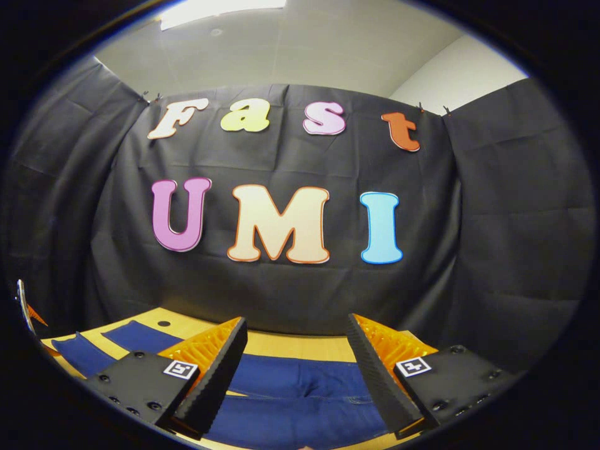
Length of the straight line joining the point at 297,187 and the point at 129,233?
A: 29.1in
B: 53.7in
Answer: A
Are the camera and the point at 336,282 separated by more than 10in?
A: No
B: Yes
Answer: B
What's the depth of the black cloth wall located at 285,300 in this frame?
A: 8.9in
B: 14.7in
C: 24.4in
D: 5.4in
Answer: C
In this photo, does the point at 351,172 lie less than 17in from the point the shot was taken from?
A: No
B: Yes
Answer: A
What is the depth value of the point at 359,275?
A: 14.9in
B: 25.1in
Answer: B
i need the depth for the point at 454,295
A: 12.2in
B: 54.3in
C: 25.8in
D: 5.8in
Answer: C
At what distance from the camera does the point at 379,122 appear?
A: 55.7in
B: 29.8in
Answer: B
